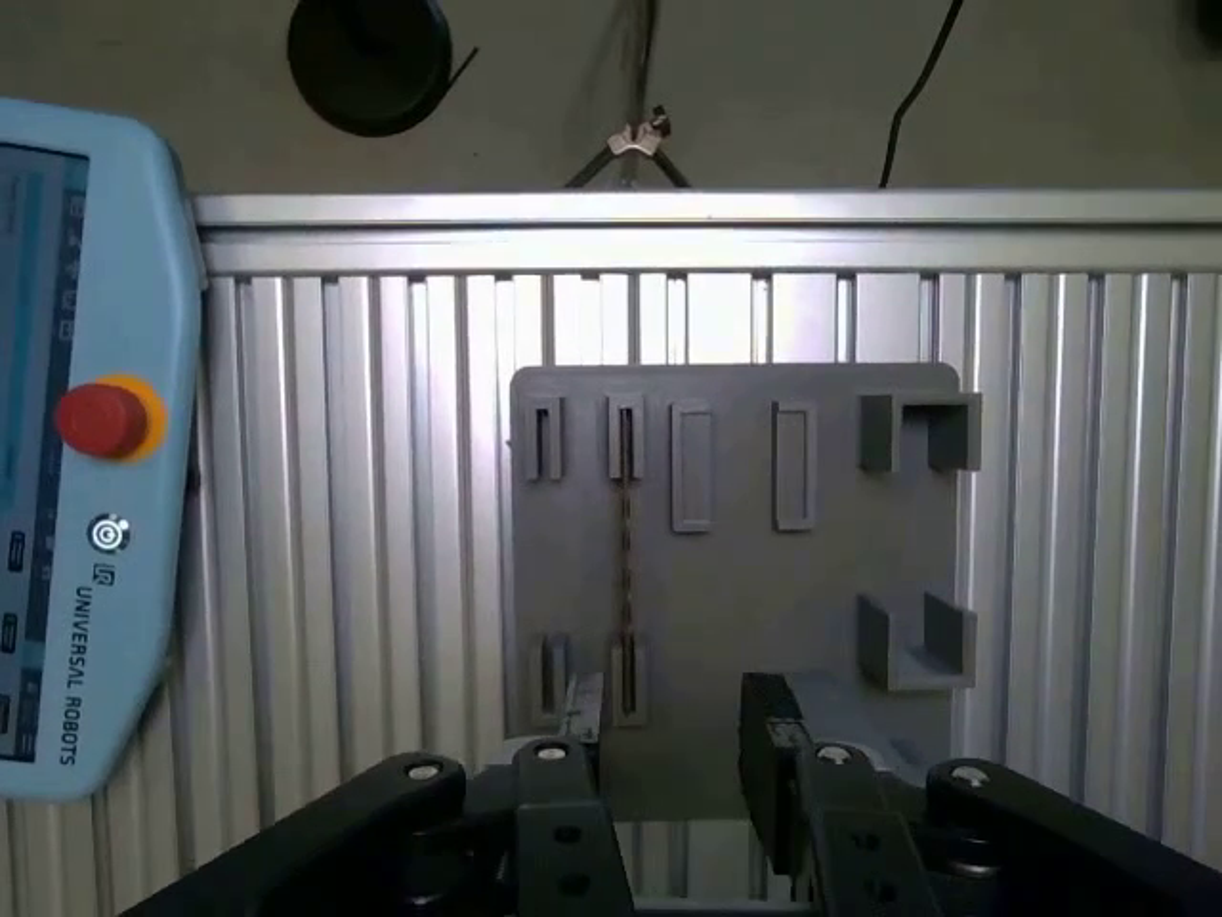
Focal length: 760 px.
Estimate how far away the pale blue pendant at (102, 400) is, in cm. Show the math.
Physical span ≈ 28.5 cm
Edge pixels: (102, 113), (102, 784)
Apparent span = 784 - 113 = 671 px
Depth = focal length × physical span / apparent span = 760 × 28.5 / 671 = 32.3 cm
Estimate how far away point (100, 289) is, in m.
0.310
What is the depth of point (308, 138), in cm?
112.4
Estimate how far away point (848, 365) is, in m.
0.345
